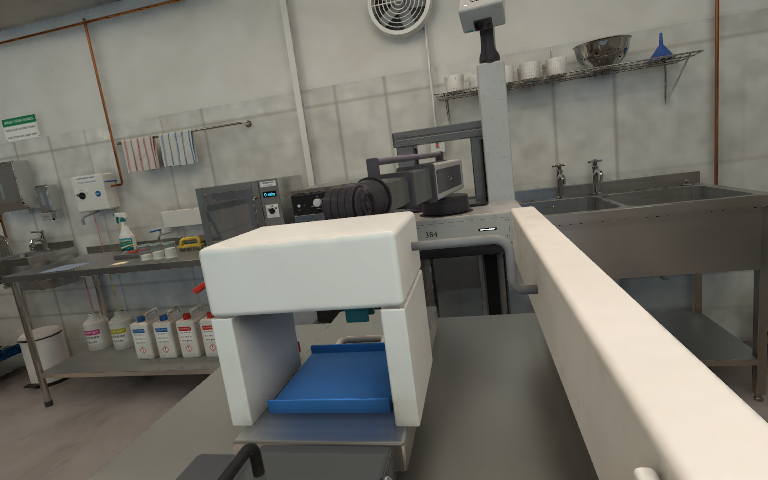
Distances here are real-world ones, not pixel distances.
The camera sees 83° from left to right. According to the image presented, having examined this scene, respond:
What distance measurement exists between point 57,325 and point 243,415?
3638mm

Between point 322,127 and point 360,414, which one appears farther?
point 322,127

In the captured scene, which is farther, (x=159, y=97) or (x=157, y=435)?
(x=159, y=97)

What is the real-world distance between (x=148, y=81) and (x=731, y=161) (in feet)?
11.16

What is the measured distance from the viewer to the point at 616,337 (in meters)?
0.28

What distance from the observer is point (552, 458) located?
20.02 inches

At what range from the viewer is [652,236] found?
1.81m

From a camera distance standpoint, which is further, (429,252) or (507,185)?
(429,252)

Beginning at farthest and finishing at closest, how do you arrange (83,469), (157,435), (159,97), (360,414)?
(159,97) > (83,469) > (157,435) > (360,414)

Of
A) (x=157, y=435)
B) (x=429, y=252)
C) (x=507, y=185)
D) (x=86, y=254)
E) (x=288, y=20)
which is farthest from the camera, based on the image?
(x=86, y=254)

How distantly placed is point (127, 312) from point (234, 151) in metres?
1.49

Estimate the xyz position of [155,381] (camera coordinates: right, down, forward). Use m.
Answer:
(-1.509, 0.934, 2.867)

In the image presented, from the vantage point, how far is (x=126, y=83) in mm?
2824

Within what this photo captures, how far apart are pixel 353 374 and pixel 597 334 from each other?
1.403 feet

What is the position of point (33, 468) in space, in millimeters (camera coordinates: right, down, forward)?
(-1682, 1096, 2084)

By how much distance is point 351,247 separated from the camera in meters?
0.49

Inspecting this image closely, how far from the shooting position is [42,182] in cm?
310.0

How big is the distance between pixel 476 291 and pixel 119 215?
235.8cm

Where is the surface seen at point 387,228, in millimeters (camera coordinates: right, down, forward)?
(4, -13, 494)

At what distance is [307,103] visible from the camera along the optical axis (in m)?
2.61

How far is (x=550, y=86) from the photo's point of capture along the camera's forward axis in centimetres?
232.9

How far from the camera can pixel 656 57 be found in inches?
77.15

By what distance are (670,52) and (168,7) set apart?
279.6cm
